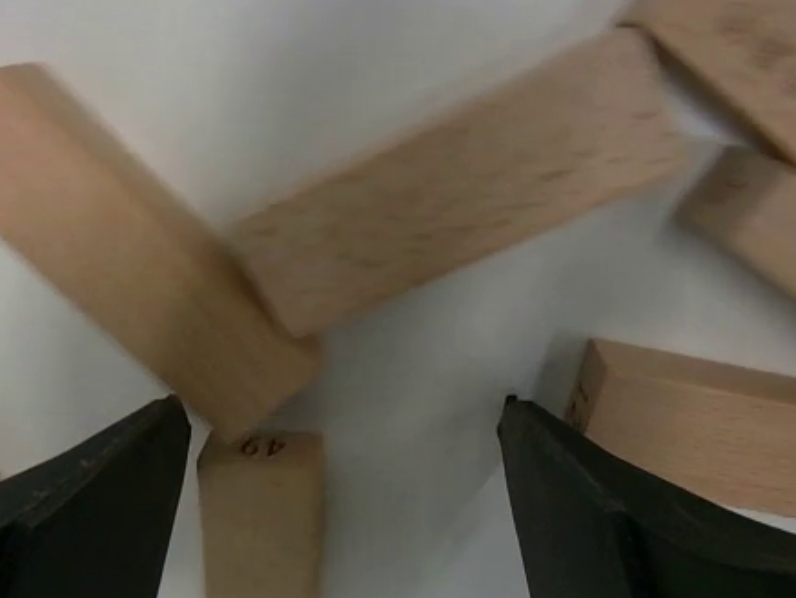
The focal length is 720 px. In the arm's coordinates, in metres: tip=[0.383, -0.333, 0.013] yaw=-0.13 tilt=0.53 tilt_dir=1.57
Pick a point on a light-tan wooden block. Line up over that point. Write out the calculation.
Light-tan wooden block: pixel (574, 135)
Spot straight below the gripper: (341, 413)
Offset right in the picture ≈ 0.041 m
Offset up in the picture ≈ 0.058 m
Picture right, in the arm's axes = (cos(yaw), sin(yaw)) = (cos(-0.13), sin(-0.13)) = (0.992, -0.130)
Picture up, in the arm's axes = (-sin(yaw), cos(yaw)) = (0.130, 0.992)
Move = offset right * picture right + offset up * picture up = 0.041 * (0.992, -0.130) + 0.058 * (0.130, 0.992) = (0.048, 0.052) m
Goal = tip + move = (0.383, -0.333) + (0.048, 0.052) = (0.431, -0.281) m
Length of the move = sqrt(0.048^2 + 0.052^2) = 0.071 m
Lined up before moving (within 0.02 m)? 0.071 >= 0.02, so no
